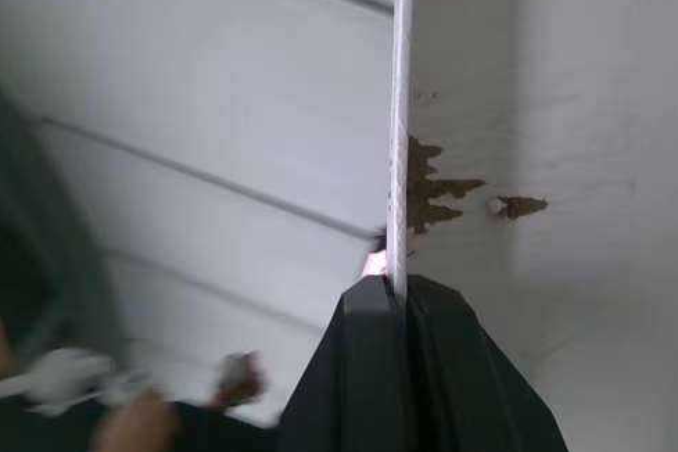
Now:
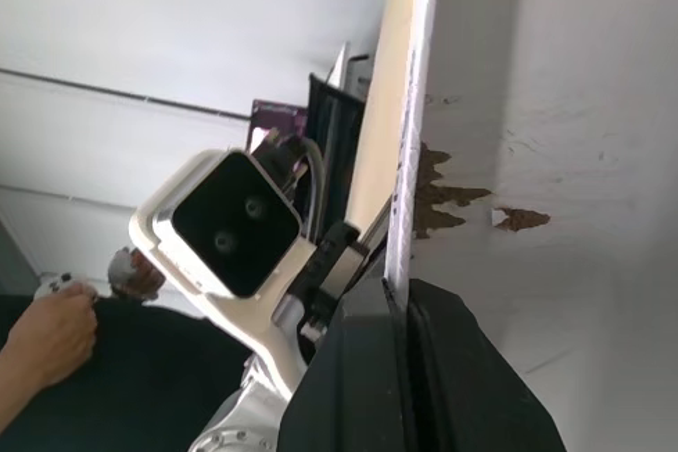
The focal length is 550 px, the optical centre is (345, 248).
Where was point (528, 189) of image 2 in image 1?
moved
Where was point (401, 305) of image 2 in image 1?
on the gripper
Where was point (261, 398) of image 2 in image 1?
out of view
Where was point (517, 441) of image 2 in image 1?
on the gripper
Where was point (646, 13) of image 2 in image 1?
out of view
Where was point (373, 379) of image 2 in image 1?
on the gripper
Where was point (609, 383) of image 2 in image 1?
out of view
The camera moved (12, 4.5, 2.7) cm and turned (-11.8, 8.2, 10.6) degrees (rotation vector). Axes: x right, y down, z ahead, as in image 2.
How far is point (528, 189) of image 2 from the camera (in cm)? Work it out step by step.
Match in image 1: it moved, so can't triangulate
Estimated depth ≈ 12.4 cm
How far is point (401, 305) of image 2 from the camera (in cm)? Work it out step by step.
Match in image 1: it moves with the camera, so can't triangulate
Estimated depth ≈ 8.4 cm
